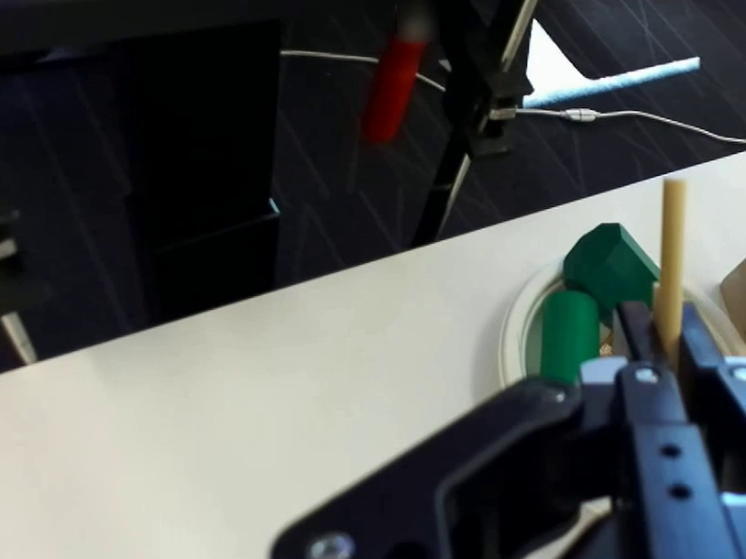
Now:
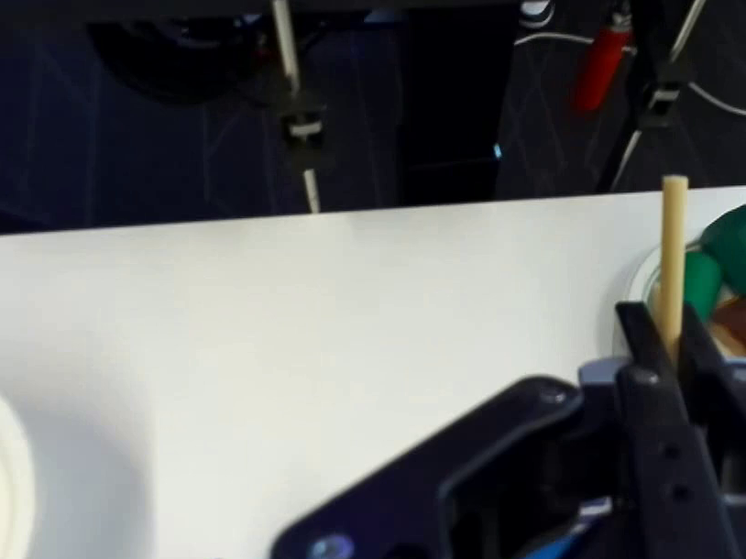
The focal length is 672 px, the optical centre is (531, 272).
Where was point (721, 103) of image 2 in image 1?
hidden
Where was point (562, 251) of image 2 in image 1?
[409, 325]
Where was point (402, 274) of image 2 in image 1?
[200, 416]
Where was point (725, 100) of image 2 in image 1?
hidden
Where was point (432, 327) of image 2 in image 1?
[265, 481]
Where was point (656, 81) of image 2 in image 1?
[491, 97]
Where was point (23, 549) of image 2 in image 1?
out of view
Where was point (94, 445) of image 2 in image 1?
out of view
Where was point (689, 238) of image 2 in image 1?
[547, 272]
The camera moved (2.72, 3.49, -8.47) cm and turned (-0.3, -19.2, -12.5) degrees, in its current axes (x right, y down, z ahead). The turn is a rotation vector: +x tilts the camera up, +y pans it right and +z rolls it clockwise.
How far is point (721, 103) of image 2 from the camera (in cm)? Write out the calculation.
Match in image 1: hidden, so can't triangulate
Depth by eye ≈ 161.8 cm
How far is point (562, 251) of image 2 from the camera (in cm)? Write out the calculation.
Match in image 1: (409, 325)
Lens distortion: small
With the camera's turn undone = (409, 325) rotated by (0.3, 19.2, 12.5) degrees = (626, 318)
Disparity in y = 318 − 251 = 67 px
Pixels from centre = 318 − 272 = 46 px
Depth = (focal length × move down − pixels from centre × move ahead) ÷ disparity = (672 × 3.49 − 46 × (-8.47)) ÷ 67 = (2345.28 − (-389.62)) ÷ 67 = 2734.9 ÷ 67 = 40.8 cm
